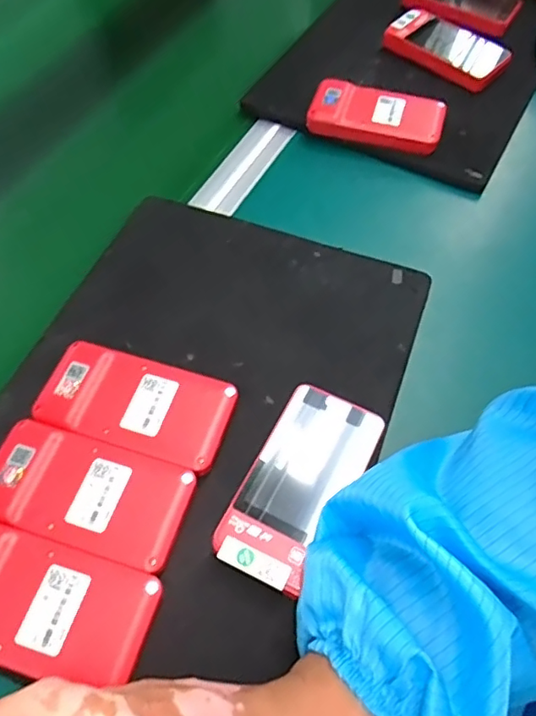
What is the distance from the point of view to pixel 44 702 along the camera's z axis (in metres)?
0.218

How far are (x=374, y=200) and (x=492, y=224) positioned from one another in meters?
0.104

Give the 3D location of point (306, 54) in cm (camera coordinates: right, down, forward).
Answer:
(4.0, -31.6, 58.8)

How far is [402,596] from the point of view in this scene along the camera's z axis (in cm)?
26.5

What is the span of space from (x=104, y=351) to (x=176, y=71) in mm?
1072

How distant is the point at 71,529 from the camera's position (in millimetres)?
316

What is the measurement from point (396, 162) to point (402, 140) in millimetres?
21

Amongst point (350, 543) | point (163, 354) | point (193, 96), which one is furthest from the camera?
point (193, 96)

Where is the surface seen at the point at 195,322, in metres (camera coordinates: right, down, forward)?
(-0.053, -0.026, 0.410)

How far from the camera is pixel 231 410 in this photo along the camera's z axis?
14.20 inches

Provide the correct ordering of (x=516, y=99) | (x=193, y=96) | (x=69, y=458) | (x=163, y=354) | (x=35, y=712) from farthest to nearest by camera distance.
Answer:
(x=193, y=96), (x=516, y=99), (x=163, y=354), (x=69, y=458), (x=35, y=712)

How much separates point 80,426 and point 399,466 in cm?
19.3

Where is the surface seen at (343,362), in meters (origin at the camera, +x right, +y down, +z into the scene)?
(0.053, 0.003, 0.394)

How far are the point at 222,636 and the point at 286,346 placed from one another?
189mm

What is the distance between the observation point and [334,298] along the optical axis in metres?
0.423

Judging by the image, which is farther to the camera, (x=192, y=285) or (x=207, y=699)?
(x=192, y=285)

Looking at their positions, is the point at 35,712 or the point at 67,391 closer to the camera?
the point at 35,712

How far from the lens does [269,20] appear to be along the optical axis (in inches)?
60.23

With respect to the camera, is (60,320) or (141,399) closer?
(141,399)

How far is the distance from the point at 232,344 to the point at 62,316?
127 millimetres

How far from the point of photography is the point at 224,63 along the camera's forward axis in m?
1.313

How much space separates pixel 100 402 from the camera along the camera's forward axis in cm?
35.8

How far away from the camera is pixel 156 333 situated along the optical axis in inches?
16.00
